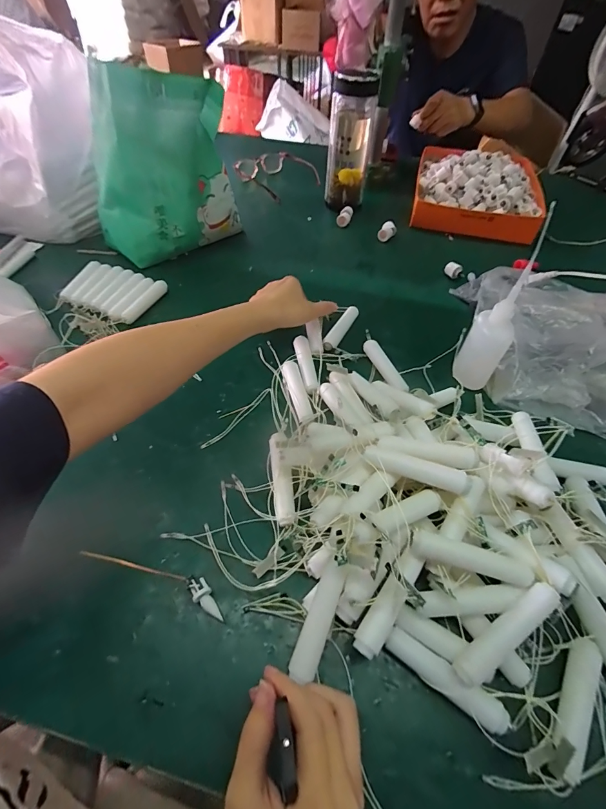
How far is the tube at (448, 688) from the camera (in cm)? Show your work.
Endpoints: (389, 636), (508, 728)
True span ≈ 10.7 cm
Span in pixels = √((508 − 389)² + (728 − 636)²) = 150 px
Focal length ≈ 360 px
Distance = focal length × true span ÷ span in pixels = 360 × 10.7 ÷ 150 = 25.7 cm
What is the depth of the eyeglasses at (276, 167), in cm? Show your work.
Endpoints: (242, 182), (315, 166)
True span ≈ 16.4 cm
Span in pixels = √((315 − 242)² + (182 − 166)²) = 75 px
Distance = focal length × true span ÷ span in pixels = 360 × 16.4 ÷ 75 = 78.7 cm
